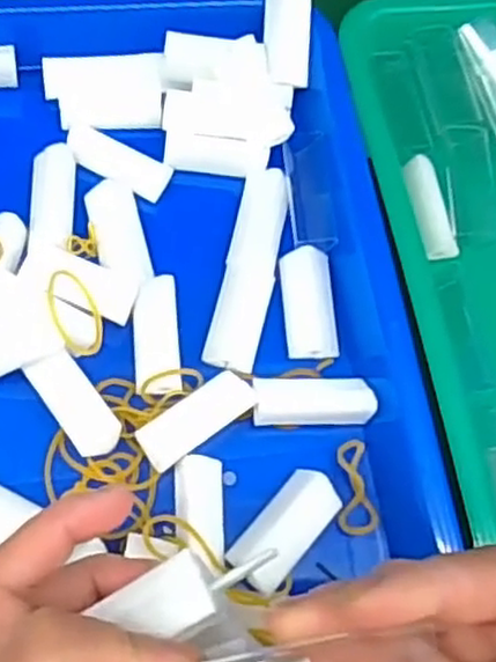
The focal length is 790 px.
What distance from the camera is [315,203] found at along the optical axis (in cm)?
34.5

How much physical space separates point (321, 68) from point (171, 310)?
0.14 m

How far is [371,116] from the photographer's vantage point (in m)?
0.35

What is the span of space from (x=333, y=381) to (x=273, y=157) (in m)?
0.10

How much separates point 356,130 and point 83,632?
0.24 metres

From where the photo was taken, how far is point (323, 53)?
1.182 feet

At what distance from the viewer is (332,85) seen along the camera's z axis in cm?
35.6

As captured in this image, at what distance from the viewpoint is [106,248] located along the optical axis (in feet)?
1.08

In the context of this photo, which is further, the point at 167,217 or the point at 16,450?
the point at 167,217

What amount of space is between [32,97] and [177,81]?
0.07m

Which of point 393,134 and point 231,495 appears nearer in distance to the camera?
point 231,495

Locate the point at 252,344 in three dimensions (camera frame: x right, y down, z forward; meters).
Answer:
(0.002, 0.005, 0.326)

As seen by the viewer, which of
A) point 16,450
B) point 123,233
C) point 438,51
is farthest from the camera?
point 438,51

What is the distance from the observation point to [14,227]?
1.039 ft

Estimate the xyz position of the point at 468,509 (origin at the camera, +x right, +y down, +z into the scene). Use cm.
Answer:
(8.0, 6.5, 29.5)

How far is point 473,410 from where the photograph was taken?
0.31 meters

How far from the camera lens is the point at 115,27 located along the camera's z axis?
0.36 meters

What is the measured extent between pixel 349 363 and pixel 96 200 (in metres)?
0.13

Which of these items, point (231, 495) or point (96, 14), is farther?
point (96, 14)

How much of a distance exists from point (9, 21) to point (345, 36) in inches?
6.05

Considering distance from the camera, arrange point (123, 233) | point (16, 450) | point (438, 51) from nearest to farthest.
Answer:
point (16, 450) → point (123, 233) → point (438, 51)

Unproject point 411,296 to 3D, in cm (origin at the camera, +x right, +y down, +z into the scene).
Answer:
(6.5, -1.4, 32.1)

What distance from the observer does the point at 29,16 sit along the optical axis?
0.35 meters
